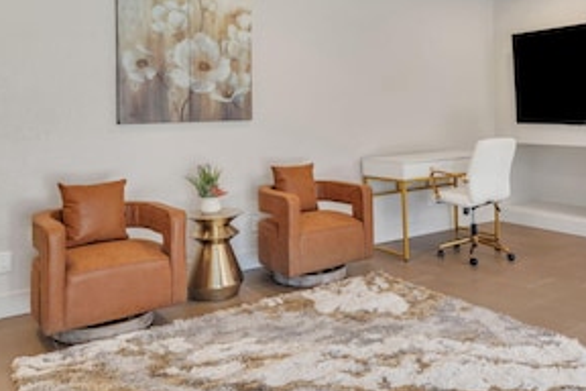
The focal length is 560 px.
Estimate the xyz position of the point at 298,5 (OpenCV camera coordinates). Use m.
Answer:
(0.05, -1.66, 4.72)

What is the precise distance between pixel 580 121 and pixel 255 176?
320 centimetres

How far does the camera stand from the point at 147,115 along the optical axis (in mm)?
4176

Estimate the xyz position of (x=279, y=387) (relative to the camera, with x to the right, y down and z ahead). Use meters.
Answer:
(-0.04, 0.85, 2.78)

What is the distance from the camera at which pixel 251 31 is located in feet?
14.8

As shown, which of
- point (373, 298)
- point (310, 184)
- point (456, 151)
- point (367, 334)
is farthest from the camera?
point (456, 151)

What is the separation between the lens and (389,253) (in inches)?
203

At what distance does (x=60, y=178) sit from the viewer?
400 cm

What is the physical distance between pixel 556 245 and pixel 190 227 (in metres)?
3.29

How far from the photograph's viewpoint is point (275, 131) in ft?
15.6

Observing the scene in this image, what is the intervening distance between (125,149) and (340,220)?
167cm

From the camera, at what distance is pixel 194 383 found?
2879 millimetres

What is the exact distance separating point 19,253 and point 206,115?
5.02 feet

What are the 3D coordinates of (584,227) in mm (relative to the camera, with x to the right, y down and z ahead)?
(2875, 300, 5396)

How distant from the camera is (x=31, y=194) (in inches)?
154

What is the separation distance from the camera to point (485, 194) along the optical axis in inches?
182

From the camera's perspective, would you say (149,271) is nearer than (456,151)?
Yes

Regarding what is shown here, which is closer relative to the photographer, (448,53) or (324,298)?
(324,298)

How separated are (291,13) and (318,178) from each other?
1.46m

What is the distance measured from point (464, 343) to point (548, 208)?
3.42 m

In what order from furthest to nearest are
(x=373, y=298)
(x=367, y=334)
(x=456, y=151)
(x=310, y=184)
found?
(x=456, y=151)
(x=310, y=184)
(x=373, y=298)
(x=367, y=334)

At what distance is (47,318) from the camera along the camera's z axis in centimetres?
331

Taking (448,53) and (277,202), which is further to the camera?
(448,53)
